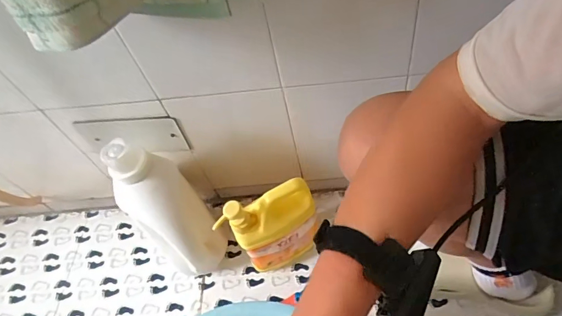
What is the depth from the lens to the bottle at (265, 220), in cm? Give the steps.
Opposite edges: (212, 229), (312, 194)
Physical size across the line of sight ≈ 19.7 cm
Size in pixels = sqrt((312 - 212)^2 + (229 - 194)^2) = 106 px
Focal length ≈ 380 px
Depth = focal length * physical size / size in pixels = 380 * 19.7 / 106 = 70.6 cm
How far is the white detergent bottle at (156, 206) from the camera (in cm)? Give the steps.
Opposite edges: (114, 139), (212, 272)
Physical size across the line of sight ≈ 28.7 cm
Size in pixels = sqrt((212 - 114)^2 + (272 - 139)^2) = 165 px
Depth = focal length * physical size / size in pixels = 380 * 28.7 / 165 = 66.1 cm
